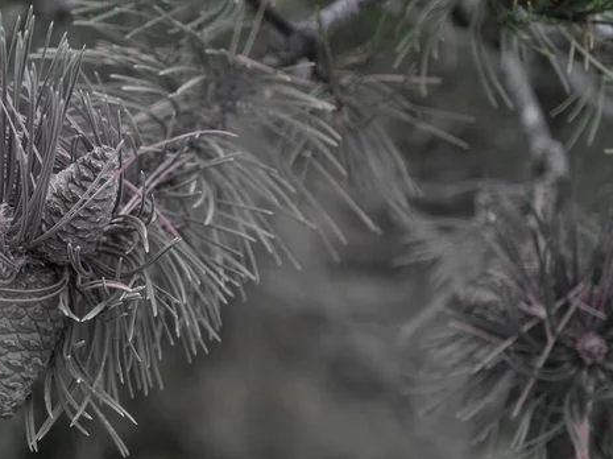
the small pine cone at pixel (19, 340) depth (from camera) = 35.9 centimeters.
